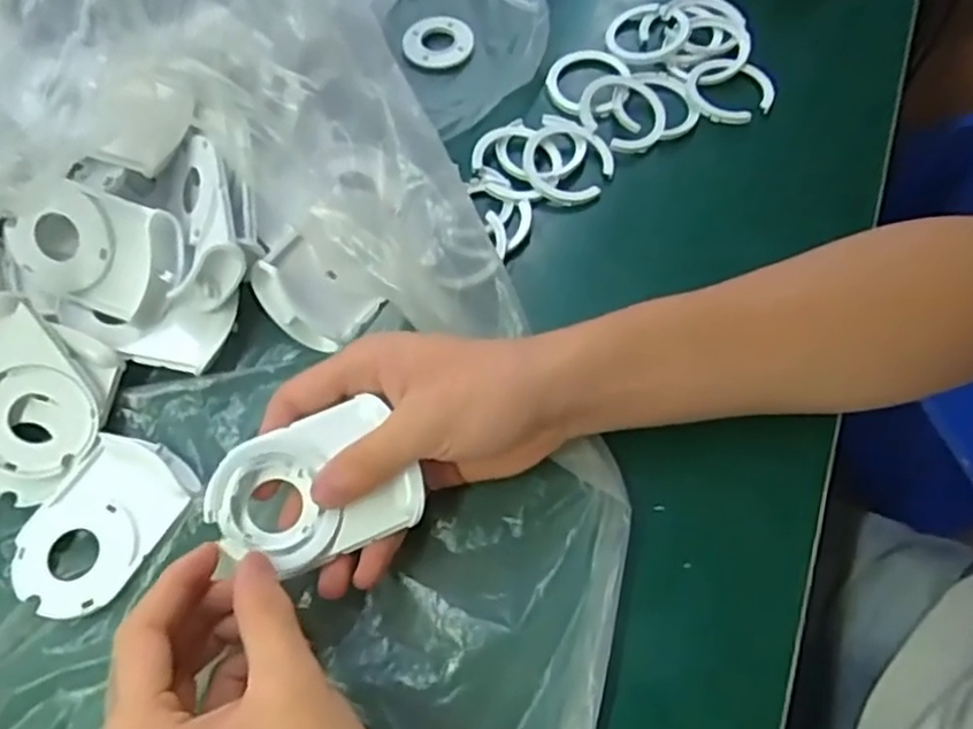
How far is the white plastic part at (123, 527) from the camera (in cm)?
35.0
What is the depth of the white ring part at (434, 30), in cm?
48.7
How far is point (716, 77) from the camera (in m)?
0.45
